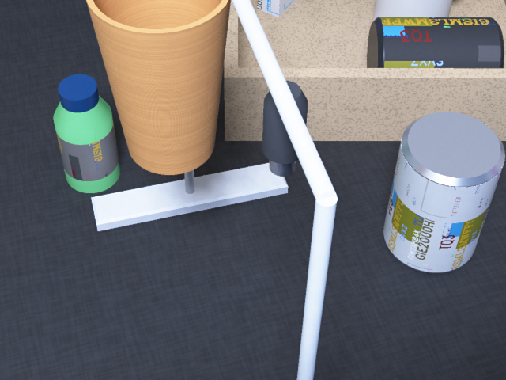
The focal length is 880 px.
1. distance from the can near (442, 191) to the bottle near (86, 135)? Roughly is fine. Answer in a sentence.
The straight-line distance between the can near (442, 191) and the bottle near (86, 135) is 28 cm.
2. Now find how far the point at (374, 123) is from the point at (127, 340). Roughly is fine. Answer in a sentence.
The point at (127, 340) and the point at (374, 123) sit about 29 cm from each other.
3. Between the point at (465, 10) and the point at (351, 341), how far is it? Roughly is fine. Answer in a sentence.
The distance of the point at (351, 341) from the point at (465, 10) is about 42 cm.
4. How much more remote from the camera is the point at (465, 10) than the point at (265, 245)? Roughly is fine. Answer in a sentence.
Seen from the camera, the point at (465, 10) lies further off than the point at (265, 245) by about 20 cm.
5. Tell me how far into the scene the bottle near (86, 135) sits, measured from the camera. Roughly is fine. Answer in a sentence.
The distance between the camera and the bottle near (86, 135) comes out to 69 cm.
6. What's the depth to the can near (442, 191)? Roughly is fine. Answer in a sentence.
From the viewpoint of this photo, the can near (442, 191) is 61 cm away.
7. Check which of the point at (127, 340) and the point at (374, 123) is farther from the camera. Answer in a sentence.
For the point at (127, 340) versus the point at (374, 123), the deeper object is the point at (374, 123).
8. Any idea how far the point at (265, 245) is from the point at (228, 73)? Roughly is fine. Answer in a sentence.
The Euclidean distance from the point at (265, 245) to the point at (228, 73) measures 15 cm.
